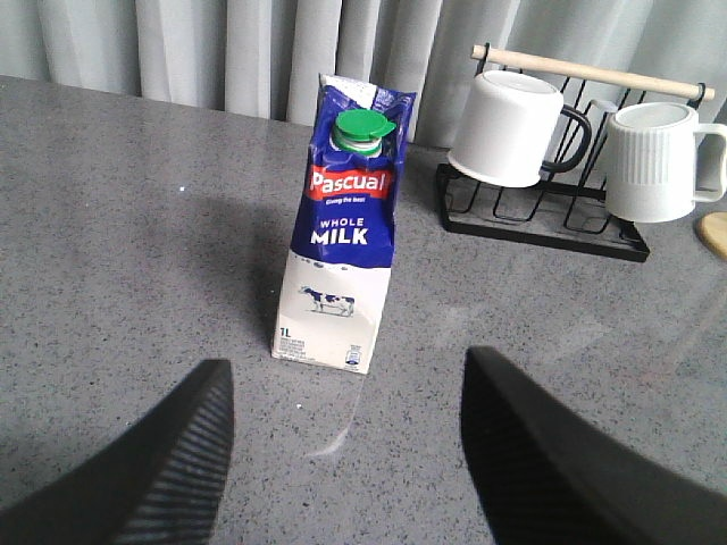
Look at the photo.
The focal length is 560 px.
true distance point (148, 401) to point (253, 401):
69 millimetres.
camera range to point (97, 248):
486 millimetres.
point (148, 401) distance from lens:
376 millimetres.
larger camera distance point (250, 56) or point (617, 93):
Point (250, 56).
